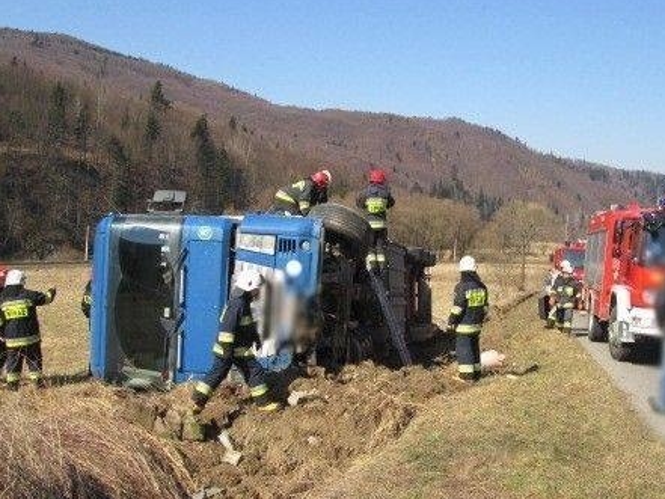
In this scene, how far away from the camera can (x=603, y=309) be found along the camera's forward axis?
2114 millimetres

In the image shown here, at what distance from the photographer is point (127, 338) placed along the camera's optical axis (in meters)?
5.53

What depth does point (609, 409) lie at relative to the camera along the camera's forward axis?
9.83m

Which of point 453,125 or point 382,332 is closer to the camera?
point 382,332

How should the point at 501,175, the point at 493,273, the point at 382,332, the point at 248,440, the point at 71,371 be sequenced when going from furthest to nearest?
the point at 71,371 → the point at 382,332 → the point at 248,440 → the point at 493,273 → the point at 501,175

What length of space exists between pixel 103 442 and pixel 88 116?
262 inches

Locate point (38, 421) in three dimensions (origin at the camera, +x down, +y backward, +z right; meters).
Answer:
(1.63, -8.72, -2.79)

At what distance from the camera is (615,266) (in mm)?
1736

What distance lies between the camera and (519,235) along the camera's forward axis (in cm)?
221

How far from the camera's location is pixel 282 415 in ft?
38.7

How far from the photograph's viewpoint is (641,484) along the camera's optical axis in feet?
28.4

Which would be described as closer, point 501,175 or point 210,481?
point 501,175

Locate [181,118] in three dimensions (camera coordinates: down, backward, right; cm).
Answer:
(-54, -374, -62)

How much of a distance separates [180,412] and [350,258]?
26.4 feet

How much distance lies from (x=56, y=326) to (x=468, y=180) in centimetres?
2461

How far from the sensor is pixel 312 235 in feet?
8.51

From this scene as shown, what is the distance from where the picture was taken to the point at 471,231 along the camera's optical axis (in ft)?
10.4

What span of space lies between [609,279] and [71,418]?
9.11m

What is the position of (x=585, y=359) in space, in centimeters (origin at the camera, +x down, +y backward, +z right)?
(149, -1198, 342)

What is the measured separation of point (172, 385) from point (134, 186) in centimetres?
844

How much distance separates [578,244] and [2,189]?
292 inches

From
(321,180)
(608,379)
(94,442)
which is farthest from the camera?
(94,442)

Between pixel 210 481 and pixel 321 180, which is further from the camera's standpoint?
pixel 210 481
